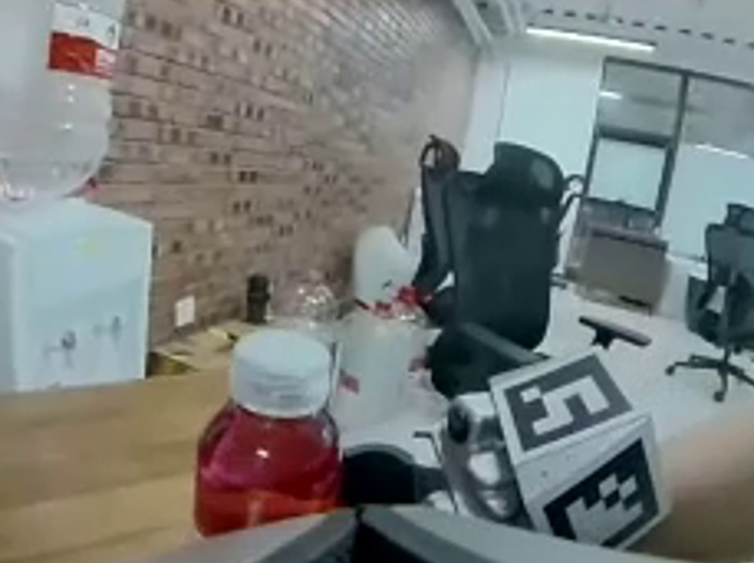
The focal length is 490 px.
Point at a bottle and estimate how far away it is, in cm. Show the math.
Location: (268, 442)
Edges: (205, 431), (337, 431)
Size in the image = 337 - 205 = 132 px
Actual size: about 5.8 cm
Depth = focal length * actual size / size in the image = 490 * 5.8 / 132 = 21.5 cm
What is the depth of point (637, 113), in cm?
415.0
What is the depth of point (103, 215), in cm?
81.3
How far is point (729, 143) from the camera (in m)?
3.941
